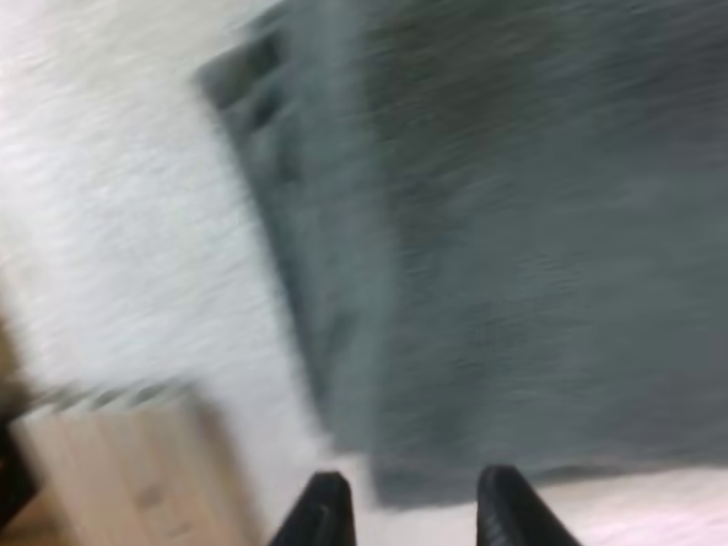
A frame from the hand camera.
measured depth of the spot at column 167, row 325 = 24.9 centimetres
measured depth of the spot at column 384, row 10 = 15.6 centimetres
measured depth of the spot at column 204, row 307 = 23.9 centimetres
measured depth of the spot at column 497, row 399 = 20.1 centimetres
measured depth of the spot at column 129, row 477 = 28.5 centimetres
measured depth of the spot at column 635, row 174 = 16.2 centimetres
